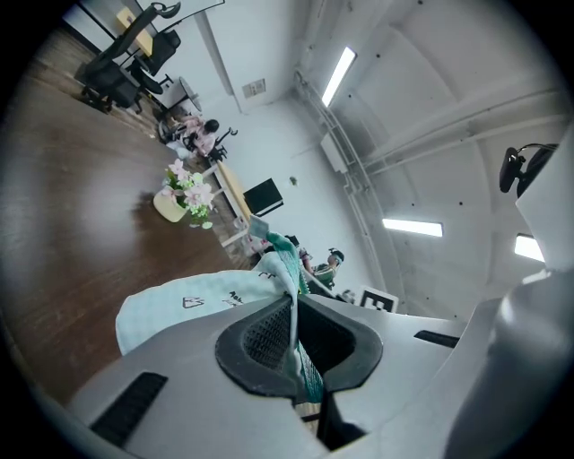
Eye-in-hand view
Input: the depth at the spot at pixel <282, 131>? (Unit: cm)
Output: 318.4
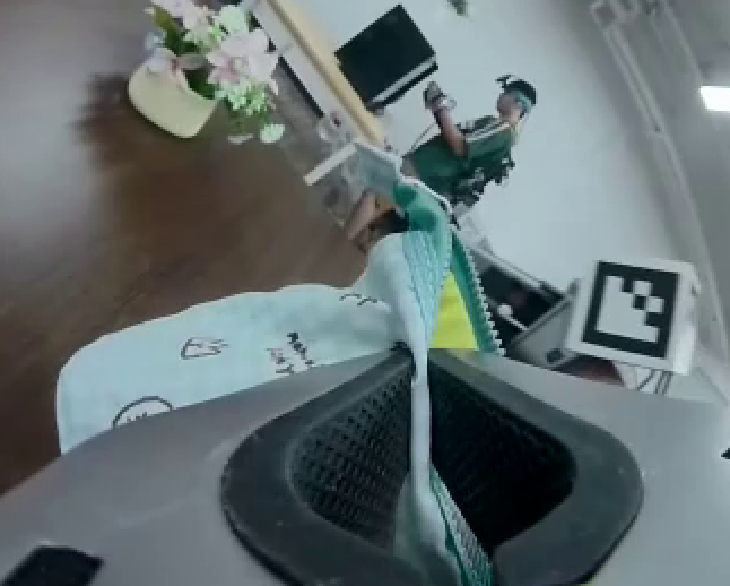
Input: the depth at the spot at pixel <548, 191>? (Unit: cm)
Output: 317.5
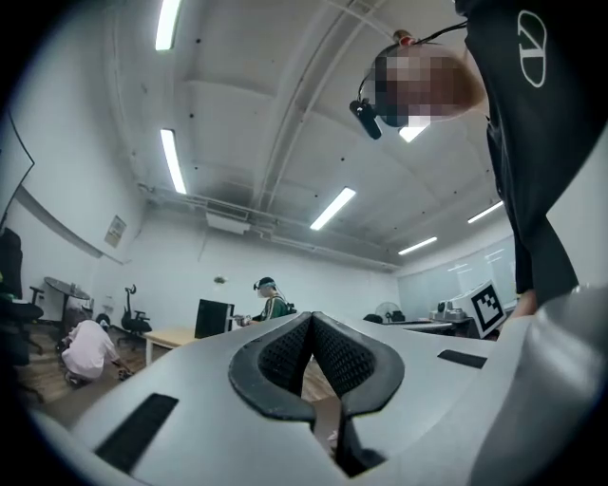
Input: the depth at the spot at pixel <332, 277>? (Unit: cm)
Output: 411.4
